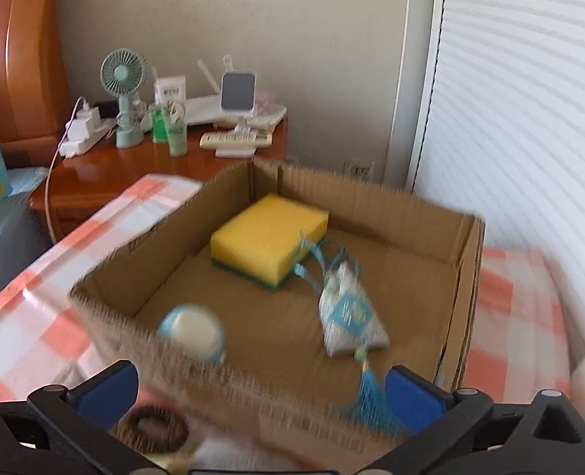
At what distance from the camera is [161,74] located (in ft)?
2.832

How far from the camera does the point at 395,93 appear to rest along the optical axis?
89.2cm

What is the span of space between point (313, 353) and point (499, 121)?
480 millimetres

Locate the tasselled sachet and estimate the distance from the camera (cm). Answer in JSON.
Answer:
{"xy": [349, 316], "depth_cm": 27.0}

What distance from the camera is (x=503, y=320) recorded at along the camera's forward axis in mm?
319

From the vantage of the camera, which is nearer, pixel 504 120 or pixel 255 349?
pixel 255 349

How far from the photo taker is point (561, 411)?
2.95 inches

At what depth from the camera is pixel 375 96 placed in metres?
0.903

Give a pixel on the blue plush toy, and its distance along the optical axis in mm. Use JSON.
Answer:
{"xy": [192, 331], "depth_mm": 229}

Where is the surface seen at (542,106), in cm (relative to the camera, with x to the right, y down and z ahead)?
(32.2, -17.6, 40.1)

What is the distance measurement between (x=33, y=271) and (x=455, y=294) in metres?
0.435

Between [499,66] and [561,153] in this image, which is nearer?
[561,153]

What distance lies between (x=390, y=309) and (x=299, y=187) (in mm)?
159

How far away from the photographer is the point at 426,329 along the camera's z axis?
0.961ft

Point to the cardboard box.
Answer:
(465, 254)

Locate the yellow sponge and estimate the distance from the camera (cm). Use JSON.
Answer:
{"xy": [268, 241], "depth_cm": 32.4}

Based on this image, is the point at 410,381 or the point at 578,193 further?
the point at 578,193

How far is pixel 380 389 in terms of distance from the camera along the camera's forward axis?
0.243 meters

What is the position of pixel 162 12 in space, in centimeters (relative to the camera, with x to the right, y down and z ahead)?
(-29.2, -54.5, 76.8)

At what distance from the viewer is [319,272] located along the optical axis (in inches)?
13.13

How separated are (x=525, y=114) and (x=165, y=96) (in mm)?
584
